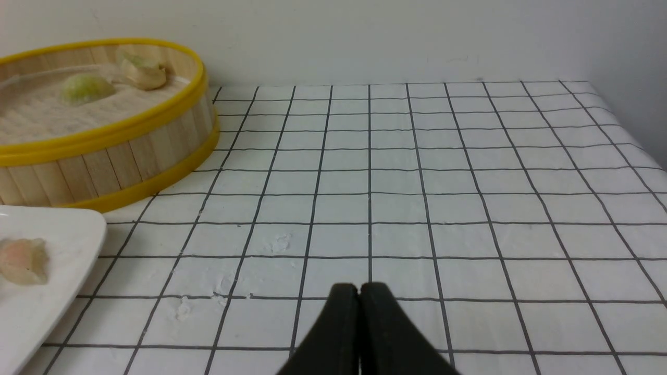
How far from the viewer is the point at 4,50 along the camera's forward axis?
1.804 feet

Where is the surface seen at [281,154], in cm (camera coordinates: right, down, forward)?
(-5.2, -3.8, 47.1)

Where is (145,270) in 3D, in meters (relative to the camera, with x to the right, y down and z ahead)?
(-0.137, 0.058, 0.346)

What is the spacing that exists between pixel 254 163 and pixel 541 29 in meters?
0.38

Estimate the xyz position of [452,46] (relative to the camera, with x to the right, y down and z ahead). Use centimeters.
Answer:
(14.4, -17.7, 57.6)

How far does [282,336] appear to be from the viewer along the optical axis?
0.30 m

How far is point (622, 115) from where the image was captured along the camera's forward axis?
0.63m

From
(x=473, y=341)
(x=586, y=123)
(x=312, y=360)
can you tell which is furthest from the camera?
(x=586, y=123)

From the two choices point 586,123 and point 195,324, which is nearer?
point 195,324

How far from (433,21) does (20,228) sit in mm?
465

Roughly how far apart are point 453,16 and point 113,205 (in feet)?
1.37

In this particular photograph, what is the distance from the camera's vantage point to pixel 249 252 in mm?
359

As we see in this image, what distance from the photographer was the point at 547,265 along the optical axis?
339mm

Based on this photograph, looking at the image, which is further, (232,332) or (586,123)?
(586,123)

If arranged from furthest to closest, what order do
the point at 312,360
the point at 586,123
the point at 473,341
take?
the point at 586,123, the point at 473,341, the point at 312,360

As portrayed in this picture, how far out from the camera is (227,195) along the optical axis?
41.7 centimetres

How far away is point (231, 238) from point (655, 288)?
30.3 cm

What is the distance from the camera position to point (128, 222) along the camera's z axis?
39.0 centimetres

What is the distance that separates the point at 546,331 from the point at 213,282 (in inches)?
8.73

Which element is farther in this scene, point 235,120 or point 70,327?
point 235,120

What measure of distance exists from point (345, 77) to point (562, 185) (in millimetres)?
296

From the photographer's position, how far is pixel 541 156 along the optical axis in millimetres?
456

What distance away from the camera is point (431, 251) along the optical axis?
0.35 meters
